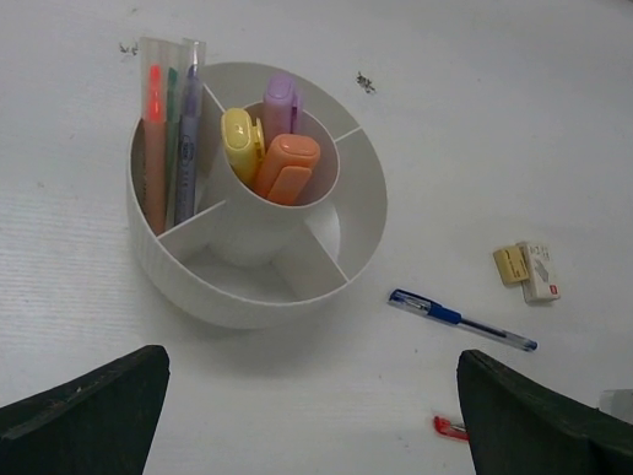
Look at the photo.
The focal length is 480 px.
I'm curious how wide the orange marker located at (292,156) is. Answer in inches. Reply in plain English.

The orange marker located at (292,156): about 0.9 in.

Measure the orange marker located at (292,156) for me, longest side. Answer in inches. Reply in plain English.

That's around 1.4 in.

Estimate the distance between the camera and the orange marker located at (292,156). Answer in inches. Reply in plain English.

Maybe 8.4 in.

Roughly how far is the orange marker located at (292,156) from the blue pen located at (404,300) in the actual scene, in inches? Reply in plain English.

My estimate is 7.6 in.

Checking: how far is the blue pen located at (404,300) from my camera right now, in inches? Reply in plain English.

14.9 in from the camera.

